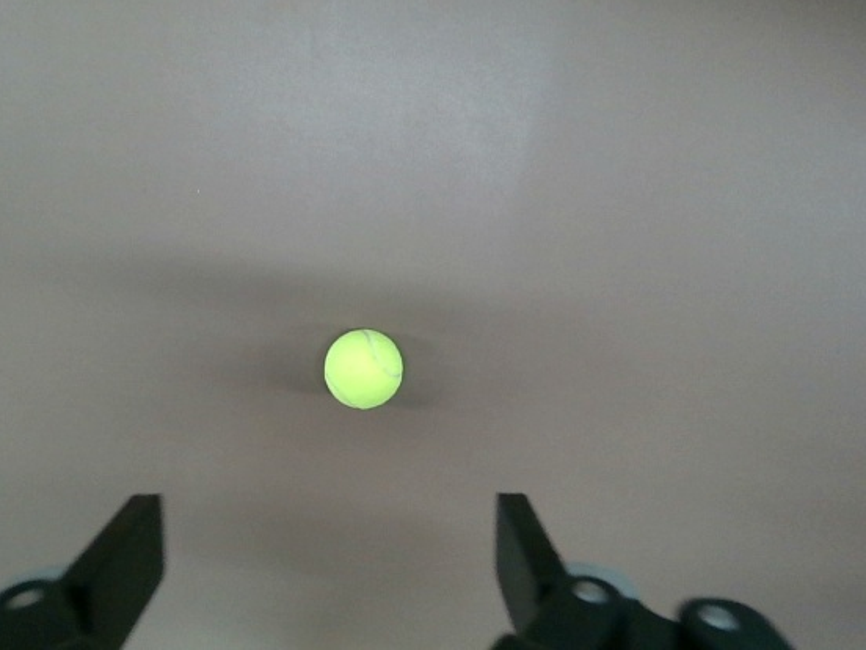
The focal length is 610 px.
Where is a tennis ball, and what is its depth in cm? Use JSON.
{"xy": [361, 358], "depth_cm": 49.5}
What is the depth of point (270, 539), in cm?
57.4
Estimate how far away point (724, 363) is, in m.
0.551
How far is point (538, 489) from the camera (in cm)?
56.8
